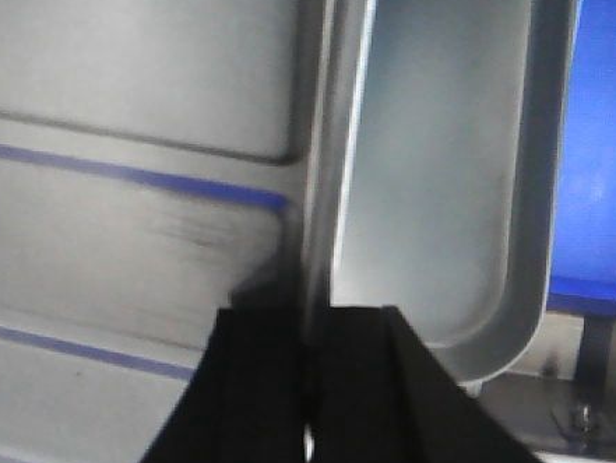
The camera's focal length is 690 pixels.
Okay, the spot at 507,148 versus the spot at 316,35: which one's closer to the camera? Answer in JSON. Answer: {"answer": "spot at 316,35"}
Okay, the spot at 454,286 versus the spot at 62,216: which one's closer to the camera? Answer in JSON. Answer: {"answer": "spot at 62,216"}
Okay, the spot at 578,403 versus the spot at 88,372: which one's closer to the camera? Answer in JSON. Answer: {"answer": "spot at 88,372"}
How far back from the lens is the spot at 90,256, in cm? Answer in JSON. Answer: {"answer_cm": 13.2}
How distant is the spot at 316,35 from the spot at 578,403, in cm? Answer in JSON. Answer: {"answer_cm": 22.2}
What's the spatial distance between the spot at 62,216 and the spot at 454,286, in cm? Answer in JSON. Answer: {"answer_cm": 15.8}
